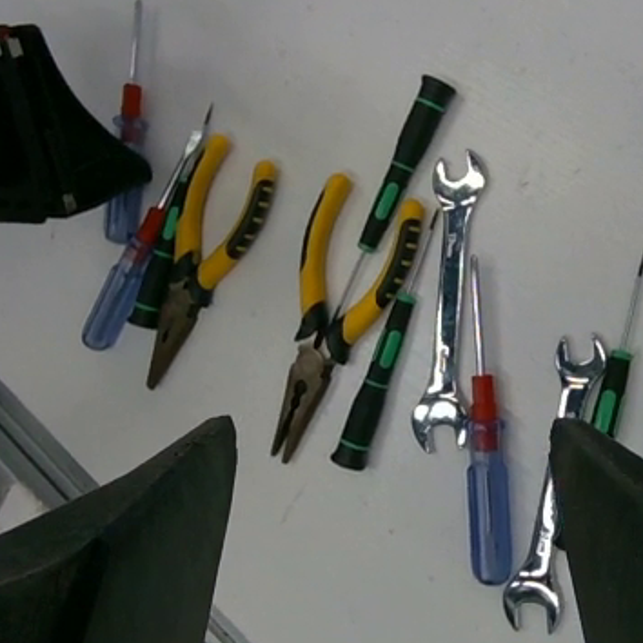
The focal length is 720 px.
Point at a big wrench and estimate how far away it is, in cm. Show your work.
Position in the image: (440, 407)
Opposite edges: (440, 424), (458, 180)
Size in pixels = √((458 − 440)² + (424 − 180)²) = 245 px
Actual size ≈ 12.8 cm
Distance = focal length × actual size ÷ size in pixels = 720 × 12.8 ÷ 245 = 37.6 cm
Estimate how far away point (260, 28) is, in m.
0.432
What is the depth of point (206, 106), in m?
0.446
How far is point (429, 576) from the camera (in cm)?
37.4
